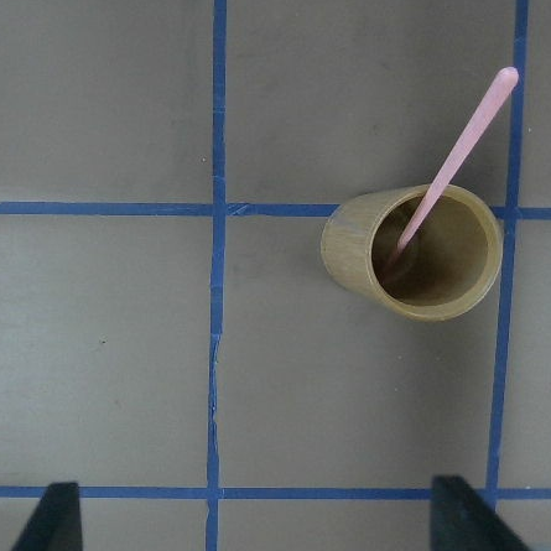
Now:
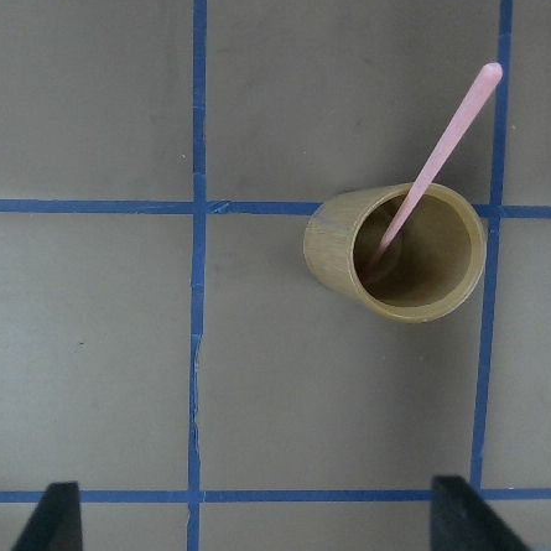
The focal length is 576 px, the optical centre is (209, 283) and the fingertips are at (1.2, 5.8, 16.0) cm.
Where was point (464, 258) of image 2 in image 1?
[481, 258]
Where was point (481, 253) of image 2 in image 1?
[497, 253]
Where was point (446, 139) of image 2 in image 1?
[463, 141]
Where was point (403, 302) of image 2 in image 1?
[420, 302]
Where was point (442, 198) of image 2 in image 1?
[459, 200]
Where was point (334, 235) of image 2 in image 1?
[353, 236]
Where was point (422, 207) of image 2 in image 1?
[439, 208]
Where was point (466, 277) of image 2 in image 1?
[482, 277]
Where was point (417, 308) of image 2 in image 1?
[434, 308]
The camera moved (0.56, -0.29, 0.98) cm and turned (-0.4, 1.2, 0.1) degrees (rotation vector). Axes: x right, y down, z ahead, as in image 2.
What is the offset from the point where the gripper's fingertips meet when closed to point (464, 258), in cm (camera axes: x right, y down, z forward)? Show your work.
Match in image 1: (481, 258)
Lens distortion: small
With the camera's turn undone = (481, 258) rotated by (0.4, -1.2, -0.1) degrees = (466, 254)
Parallax in y = 254 - 258 = -4 px, too small to triangulate
Depth by eye ≈ 35.0 cm
Right of the camera = (x - centre x) × depth / focal length = (464 - 209) × 35.0 / 576 = 15.5 cm
Down from the camera = (y - centre y) × depth / focal length = (258 - 283) × 35.0 / 576 = -1.5 cm
From the fingertips = (right, down, depth) - fingertips = (15.5, -1.5, 35.0) - (1.2, 5.8, 16.0) = (14.3, -7.3, 19.0) cm
Between the fingers? no
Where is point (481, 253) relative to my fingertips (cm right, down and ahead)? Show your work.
Match in image 1: (497, 253)
Lens distortion: small
With the camera's turn undone = (497, 253) rotated by (0.4, -1.2, -0.1) degrees = (482, 249)
Parallax in y = 249 - 253 = -4 px, too small to triangulate
Depth by eye ≈ 33.5 cm
Right of the camera = (x - centre x) × depth / focal length = (481 - 209) × 33.5 / 576 = 15.8 cm
Down from the camera = (y - centre y) × depth / focal length = (253 - 283) × 33.5 / 576 = -1.7 cm
From the fingertips = (right, down, depth) - fingertips = (15.8, -1.7, 33.5) - (1.2, 5.8, 16.0) = (14.6, -7.5, 17.5) cm
Between the fingers? no
